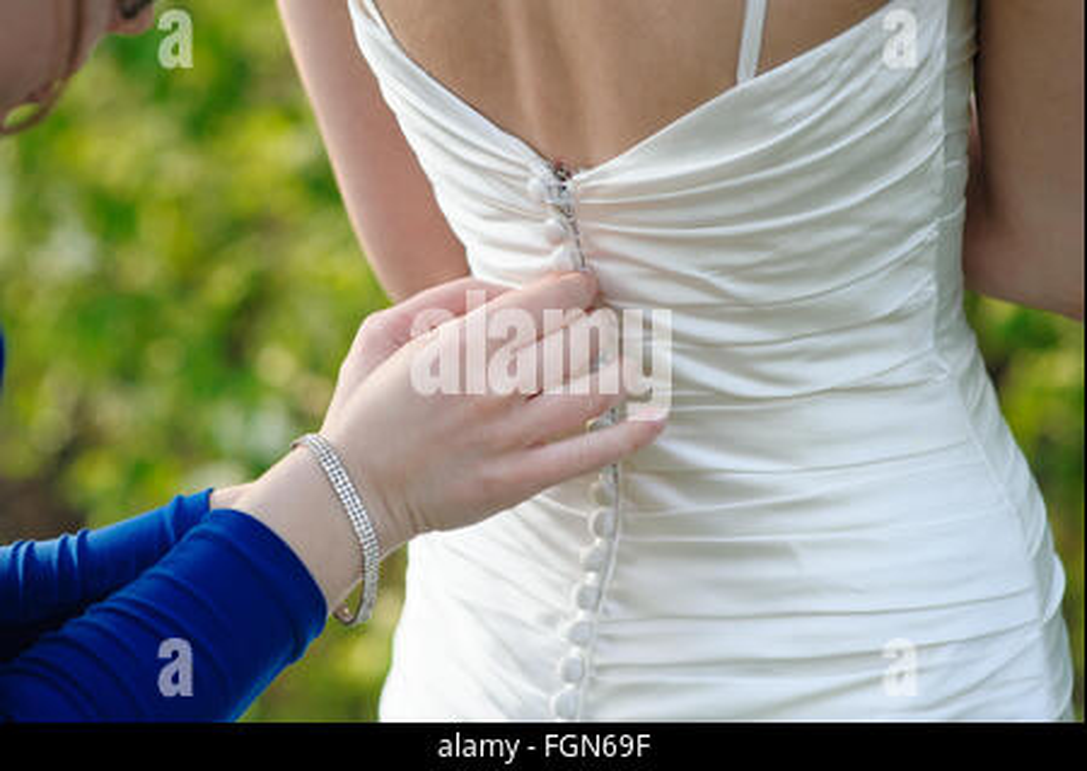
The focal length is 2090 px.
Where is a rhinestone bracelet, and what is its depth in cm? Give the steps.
Pixel: (356, 525)
Edges: (317, 433), (368, 619)
Apparent size = √((368 − 317)² + (619 − 433)²) = 193 px
True size ≈ 6.7 cm
Distance from the camera = focal length × true size / apparent size = 2090 × 6.7 / 193 = 72.6 cm
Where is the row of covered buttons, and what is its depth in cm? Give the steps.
Pixel: (607, 482)
Edges: (559, 167), (573, 719)
Apparent size = √((573 − 559)² + (719 − 167)²) = 552 px
True size ≈ 22.2 cm
Distance from the camera = focal length × true size / apparent size = 2090 × 22.2 / 552 = 84.1 cm
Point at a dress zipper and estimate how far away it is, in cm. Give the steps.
Pixel: (568, 209)
Edges: (559, 160), (583, 269)
Apparent size = √((583 − 559)² + (269 − 160)²) = 112 px
True size ≈ 4.3 cm
Distance from the camera = focal length × true size / apparent size = 2090 × 4.3 / 112 = 80.2 cm
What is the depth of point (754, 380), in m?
0.810
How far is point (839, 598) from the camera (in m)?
0.814
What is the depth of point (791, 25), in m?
0.744
